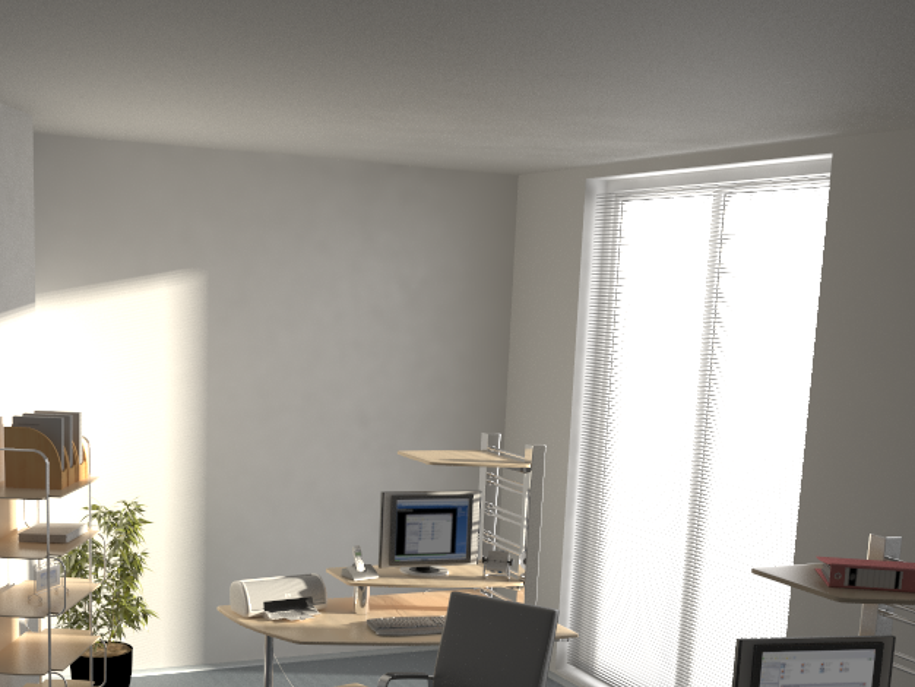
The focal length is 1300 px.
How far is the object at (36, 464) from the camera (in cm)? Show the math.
Edge pixels: (4, 476), (71, 476)
True size: about 28.7 cm
Apparent size = 71 - 4 = 67 px
Distance = focal length * true size / apparent size = 1300 * 28.7 / 67 = 556.9 cm
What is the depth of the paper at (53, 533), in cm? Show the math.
Edge pixels: (18, 531), (89, 530)
True size: about 31.4 cm
Apparent size = sqrt((89 - 18)^2 + (531 - 530)^2) = 71 px
Distance = focal length * true size / apparent size = 1300 * 31.4 / 71 = 574.9 cm
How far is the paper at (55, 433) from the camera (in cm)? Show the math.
Edge pixels: (15, 424), (72, 424)
True size: about 25.3 cm
Apparent size = 72 - 15 = 57 px
Distance = focal length * true size / apparent size = 1300 * 25.3 / 57 = 577.0 cm
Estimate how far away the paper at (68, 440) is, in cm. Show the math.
Edge pixels: (64, 410), (64, 466)
True size: about 24.7 cm
Apparent size = 466 - 410 = 56 px
Distance = focal length * true size / apparent size = 1300 * 24.7 / 56 = 573.4 cm
